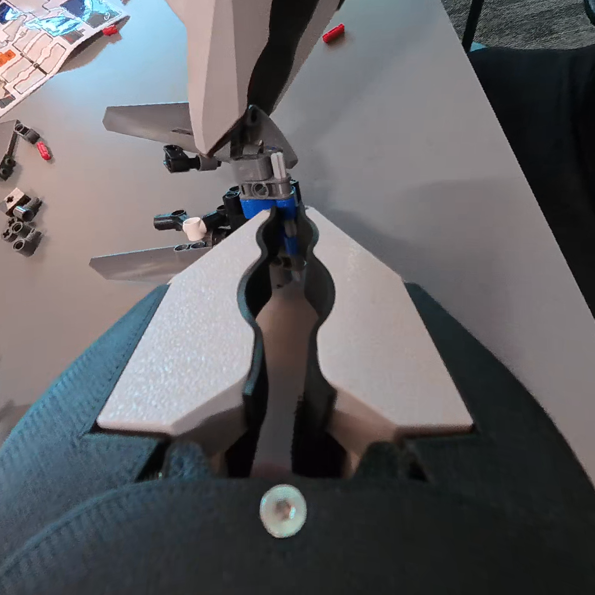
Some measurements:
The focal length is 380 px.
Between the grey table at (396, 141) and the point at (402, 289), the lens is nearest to the point at (402, 289).
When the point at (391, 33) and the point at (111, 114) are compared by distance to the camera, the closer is the point at (111, 114).
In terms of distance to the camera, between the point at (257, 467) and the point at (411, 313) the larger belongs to the point at (257, 467).
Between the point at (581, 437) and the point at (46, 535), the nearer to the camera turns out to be the point at (46, 535).
